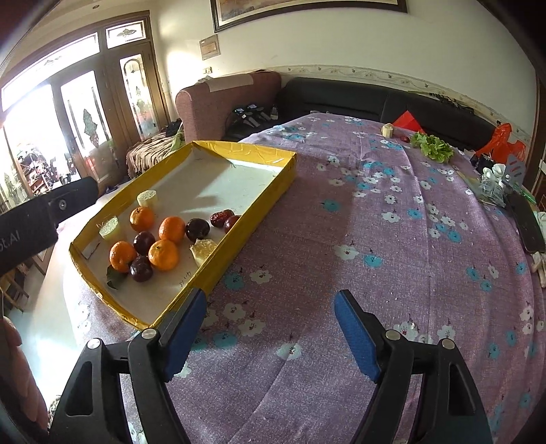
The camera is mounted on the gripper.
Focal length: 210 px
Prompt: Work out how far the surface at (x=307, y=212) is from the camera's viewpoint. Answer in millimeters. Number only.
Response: 271

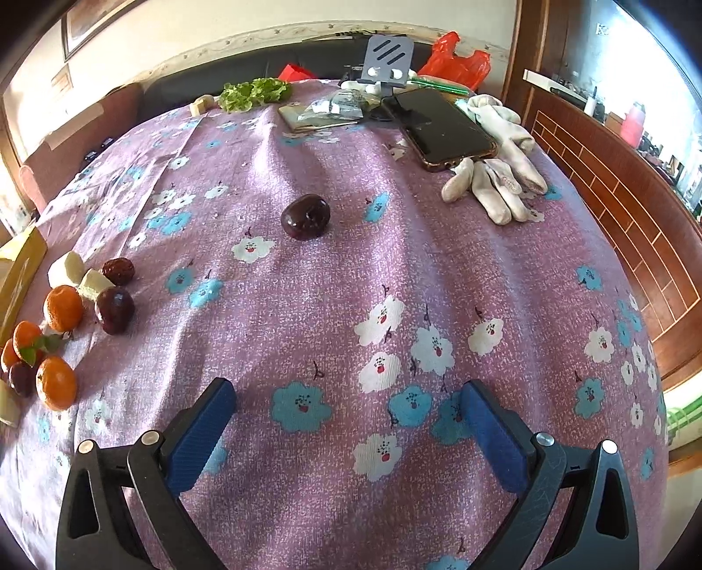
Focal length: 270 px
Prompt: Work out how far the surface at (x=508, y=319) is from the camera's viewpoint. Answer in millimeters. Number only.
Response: 118

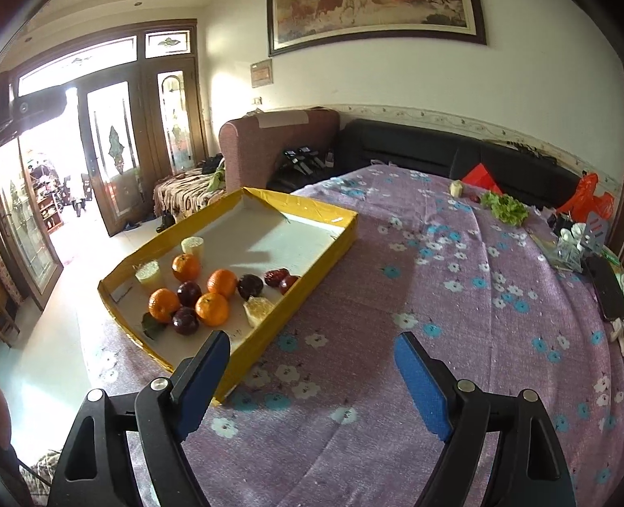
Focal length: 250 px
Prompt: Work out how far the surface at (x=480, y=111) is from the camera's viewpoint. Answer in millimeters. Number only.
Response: 1160

